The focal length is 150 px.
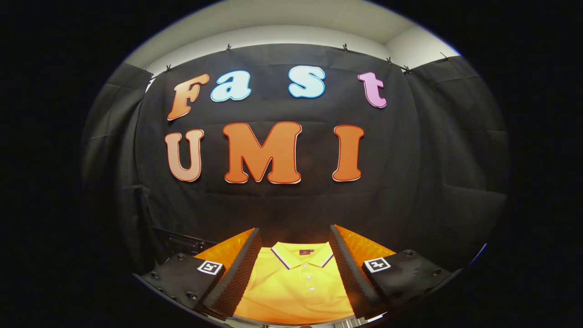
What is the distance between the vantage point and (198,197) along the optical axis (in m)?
0.674

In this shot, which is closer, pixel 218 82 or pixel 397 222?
pixel 218 82

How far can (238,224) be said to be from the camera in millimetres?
702

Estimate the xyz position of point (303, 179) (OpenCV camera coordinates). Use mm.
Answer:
(37, 70, 684)

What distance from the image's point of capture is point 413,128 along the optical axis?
0.677 meters

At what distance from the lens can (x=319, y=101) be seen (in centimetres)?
64.9

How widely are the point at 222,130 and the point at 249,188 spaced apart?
1.165ft

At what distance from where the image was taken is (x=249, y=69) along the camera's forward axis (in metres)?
0.618

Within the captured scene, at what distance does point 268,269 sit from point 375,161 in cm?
71.4

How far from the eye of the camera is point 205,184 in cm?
66.4

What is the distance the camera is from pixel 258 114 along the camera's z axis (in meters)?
0.642

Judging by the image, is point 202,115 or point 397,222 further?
point 397,222

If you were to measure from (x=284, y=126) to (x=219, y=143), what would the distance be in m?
0.332

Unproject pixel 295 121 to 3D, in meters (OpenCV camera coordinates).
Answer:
(-0.001, -0.237, 0.652)

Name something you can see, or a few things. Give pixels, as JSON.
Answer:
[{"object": "yellow polo shirt", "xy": [296, 287]}]

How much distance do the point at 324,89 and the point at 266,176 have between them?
0.582 meters

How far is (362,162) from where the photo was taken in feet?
2.247

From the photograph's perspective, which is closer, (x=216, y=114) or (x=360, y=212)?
(x=216, y=114)
